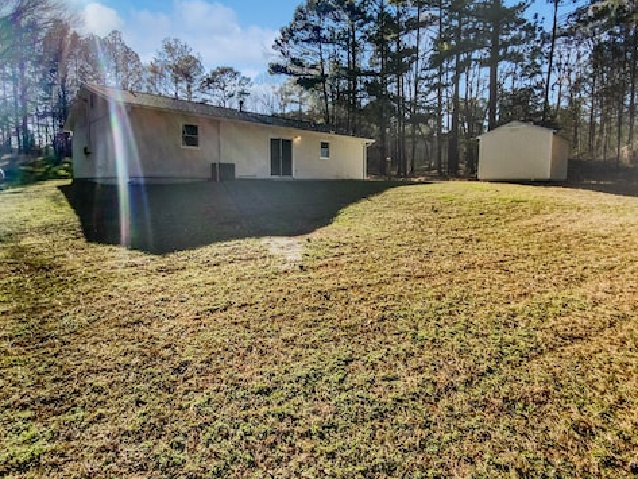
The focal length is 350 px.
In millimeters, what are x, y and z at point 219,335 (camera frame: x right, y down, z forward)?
(-791, 737, 2775)

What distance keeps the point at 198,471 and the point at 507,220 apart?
563cm

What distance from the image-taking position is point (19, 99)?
85.1 ft

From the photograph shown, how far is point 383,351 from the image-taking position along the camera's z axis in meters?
2.61

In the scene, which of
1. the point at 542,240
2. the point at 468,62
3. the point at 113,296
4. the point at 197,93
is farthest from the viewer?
the point at 197,93

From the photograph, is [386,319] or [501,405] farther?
[386,319]

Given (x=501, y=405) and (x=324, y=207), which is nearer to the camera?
(x=501, y=405)

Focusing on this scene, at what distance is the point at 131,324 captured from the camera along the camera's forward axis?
2901 mm

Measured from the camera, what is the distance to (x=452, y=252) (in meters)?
4.49

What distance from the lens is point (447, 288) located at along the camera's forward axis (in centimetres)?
354

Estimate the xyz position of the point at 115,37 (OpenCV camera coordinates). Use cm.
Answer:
(-1571, -1559, 2507)

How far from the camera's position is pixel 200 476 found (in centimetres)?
170

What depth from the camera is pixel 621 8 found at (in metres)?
19.0

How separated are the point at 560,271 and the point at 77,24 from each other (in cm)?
2861

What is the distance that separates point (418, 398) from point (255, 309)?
1550 millimetres

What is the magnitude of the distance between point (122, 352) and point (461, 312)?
270 cm

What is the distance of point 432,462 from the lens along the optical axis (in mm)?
1806

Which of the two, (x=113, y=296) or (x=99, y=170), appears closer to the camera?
(x=113, y=296)

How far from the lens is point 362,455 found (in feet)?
6.01

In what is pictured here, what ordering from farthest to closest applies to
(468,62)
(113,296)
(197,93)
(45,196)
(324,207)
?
(197,93)
(468,62)
(45,196)
(324,207)
(113,296)

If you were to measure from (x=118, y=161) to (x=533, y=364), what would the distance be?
455 inches

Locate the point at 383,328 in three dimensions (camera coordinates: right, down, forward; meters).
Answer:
(0.50, 0.69, 2.88)

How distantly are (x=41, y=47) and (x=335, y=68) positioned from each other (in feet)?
65.0
